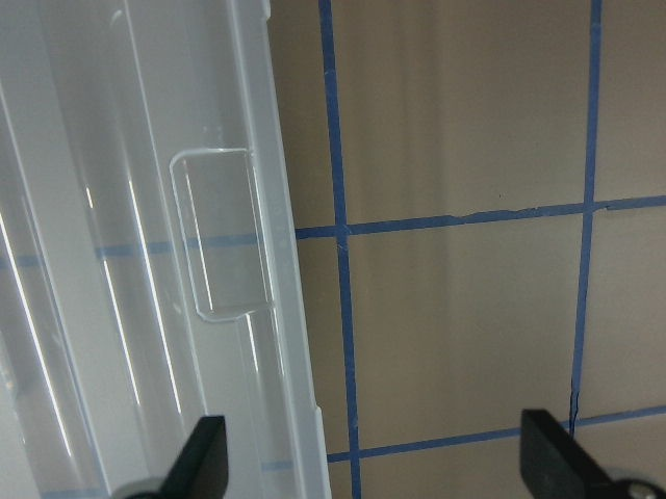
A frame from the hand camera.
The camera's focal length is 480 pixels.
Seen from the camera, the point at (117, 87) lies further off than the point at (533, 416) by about 25 centimeters.
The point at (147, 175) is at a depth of 40 centimeters.
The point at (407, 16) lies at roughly 40 centimeters from the camera.
